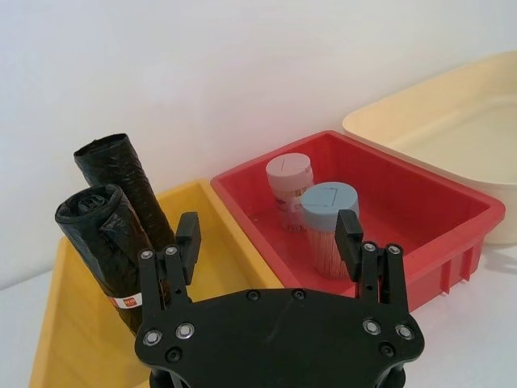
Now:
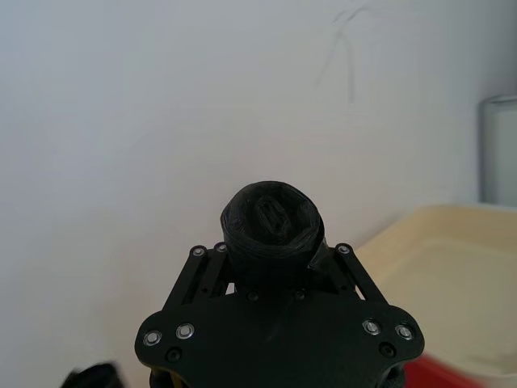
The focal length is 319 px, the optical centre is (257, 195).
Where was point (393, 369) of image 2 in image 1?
on the gripper
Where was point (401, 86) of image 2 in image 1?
out of view
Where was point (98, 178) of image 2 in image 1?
out of view
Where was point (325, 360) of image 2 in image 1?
on the gripper
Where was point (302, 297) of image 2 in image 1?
on the gripper
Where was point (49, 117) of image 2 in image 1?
out of view
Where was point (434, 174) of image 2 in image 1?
out of view
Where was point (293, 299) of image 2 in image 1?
on the gripper
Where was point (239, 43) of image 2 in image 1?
out of view
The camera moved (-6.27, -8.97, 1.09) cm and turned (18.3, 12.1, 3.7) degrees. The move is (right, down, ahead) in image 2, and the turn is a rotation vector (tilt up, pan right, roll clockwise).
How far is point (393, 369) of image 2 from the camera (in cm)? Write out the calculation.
Match in image 1: it moves with the camera, so can't triangulate
Estimated depth ~ 9.5 cm
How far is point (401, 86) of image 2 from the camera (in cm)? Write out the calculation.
Match in image 1: out of view, so can't triangulate
Estimated depth ~ 59.8 cm
